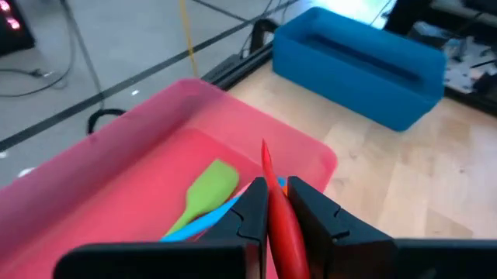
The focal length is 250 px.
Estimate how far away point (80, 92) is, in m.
1.546
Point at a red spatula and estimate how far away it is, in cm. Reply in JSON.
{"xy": [281, 225], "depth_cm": 7.5}
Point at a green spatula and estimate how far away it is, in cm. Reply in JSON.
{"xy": [203, 192], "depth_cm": 25.1}
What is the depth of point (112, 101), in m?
1.535
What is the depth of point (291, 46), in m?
0.382
